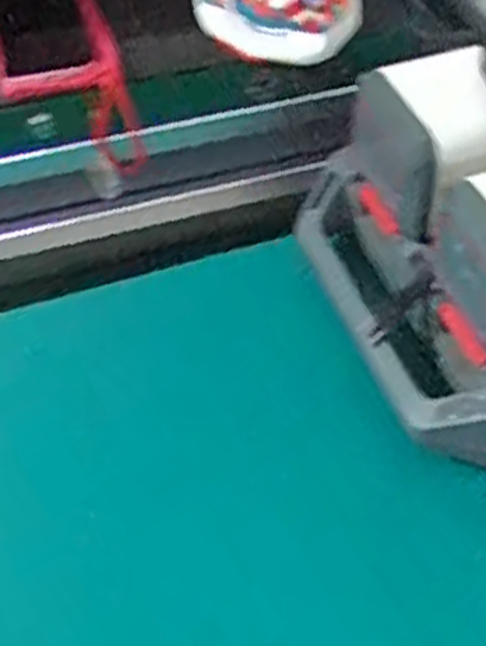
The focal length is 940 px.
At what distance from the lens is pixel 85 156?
754 mm

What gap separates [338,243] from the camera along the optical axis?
29.08 inches

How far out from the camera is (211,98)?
74.8 cm

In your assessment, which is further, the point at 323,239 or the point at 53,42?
the point at 53,42

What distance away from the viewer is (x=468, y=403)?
60.2 cm

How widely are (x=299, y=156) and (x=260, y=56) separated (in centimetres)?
13.9

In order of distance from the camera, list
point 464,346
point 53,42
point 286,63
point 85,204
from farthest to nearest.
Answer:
point 53,42
point 85,204
point 286,63
point 464,346

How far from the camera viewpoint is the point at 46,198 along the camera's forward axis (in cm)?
79.1

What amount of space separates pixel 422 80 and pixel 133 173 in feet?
0.845

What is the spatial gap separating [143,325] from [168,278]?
4.3 cm

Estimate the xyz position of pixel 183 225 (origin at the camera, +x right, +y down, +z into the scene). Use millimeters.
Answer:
(-54, -90, 867)

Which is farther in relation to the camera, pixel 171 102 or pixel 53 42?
pixel 53 42

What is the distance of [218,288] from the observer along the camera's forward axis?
30.52 inches

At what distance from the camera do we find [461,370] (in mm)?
637

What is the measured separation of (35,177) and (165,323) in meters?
0.158

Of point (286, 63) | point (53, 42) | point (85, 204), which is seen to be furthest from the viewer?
point (53, 42)

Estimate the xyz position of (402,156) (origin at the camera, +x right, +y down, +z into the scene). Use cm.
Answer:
(11.5, -12.0, 66.7)

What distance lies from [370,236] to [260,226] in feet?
0.734

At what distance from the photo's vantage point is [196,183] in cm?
81.9

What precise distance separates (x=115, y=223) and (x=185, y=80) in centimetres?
15.2

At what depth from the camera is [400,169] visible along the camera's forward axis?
2.201 ft

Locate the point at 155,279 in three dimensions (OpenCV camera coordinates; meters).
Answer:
(-0.071, -0.036, 0.774)

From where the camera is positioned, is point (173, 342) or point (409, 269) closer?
point (409, 269)
